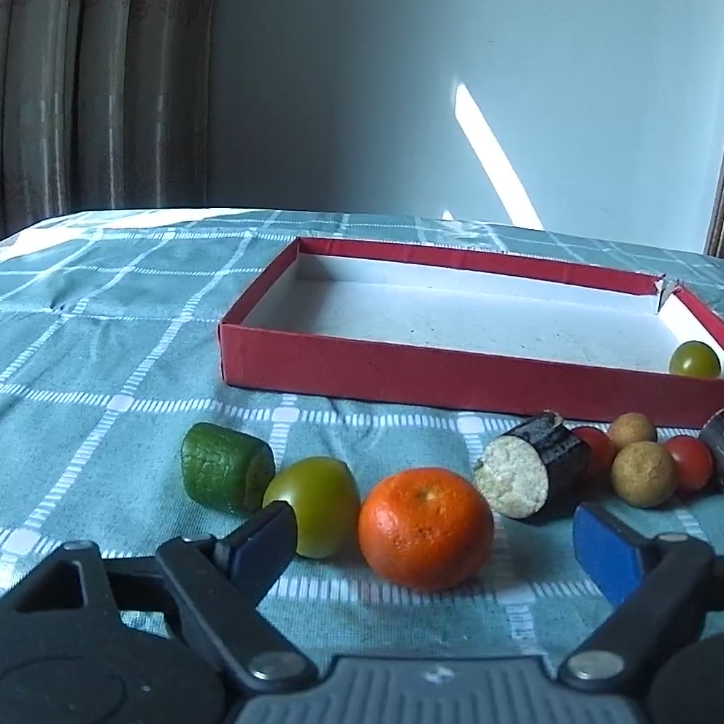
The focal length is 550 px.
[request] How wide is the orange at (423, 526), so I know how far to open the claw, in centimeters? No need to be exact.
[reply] 4cm
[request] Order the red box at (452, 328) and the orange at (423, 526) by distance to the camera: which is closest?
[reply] the orange
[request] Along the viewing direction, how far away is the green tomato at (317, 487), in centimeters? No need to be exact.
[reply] 17cm
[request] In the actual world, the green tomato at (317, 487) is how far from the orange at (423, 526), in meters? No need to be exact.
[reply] 0.04m
